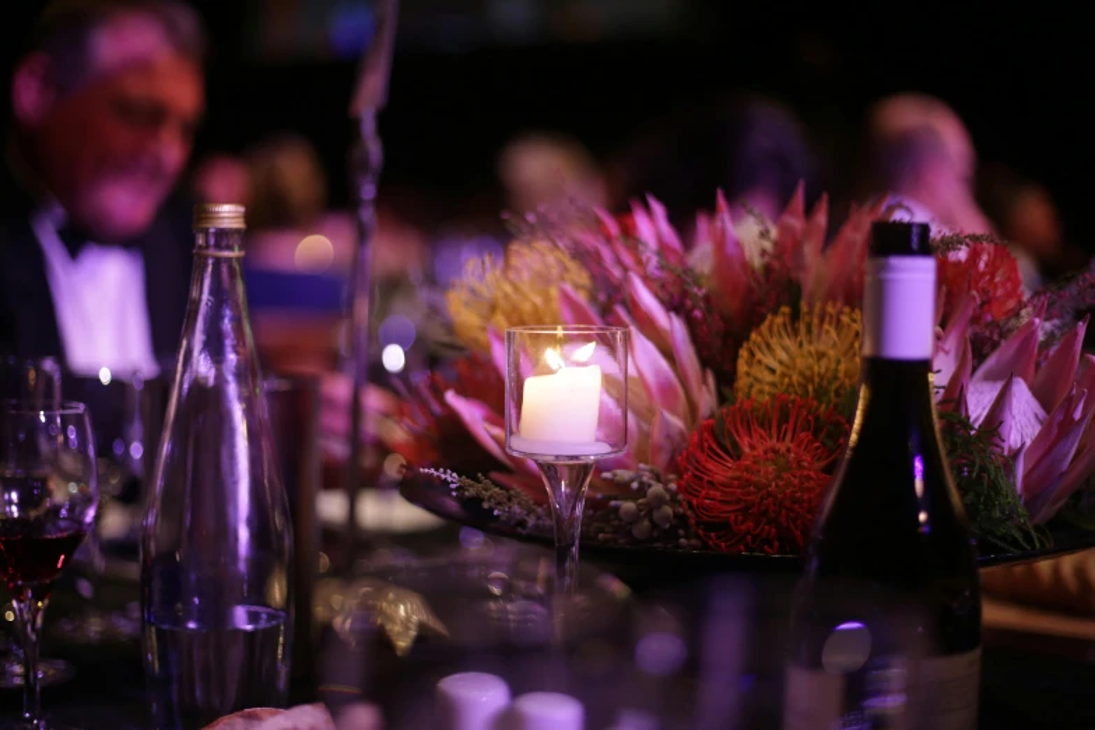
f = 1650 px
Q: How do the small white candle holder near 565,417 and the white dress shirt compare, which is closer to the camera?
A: Of the small white candle holder near 565,417 and the white dress shirt, nearest the camera position is the small white candle holder.
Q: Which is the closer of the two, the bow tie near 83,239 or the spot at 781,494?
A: Comparing how far the bow tie near 83,239 and the spot at 781,494 are from the camera, the nearer is the spot at 781,494.
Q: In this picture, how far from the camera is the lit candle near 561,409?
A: Seen from the camera, the lit candle near 561,409 lies at a depth of 3.8ft.
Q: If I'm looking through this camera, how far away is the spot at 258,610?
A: The distance from the camera to the spot at 258,610 is 4.0ft.
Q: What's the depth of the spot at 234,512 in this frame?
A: The spot at 234,512 sits 4.0ft from the camera.
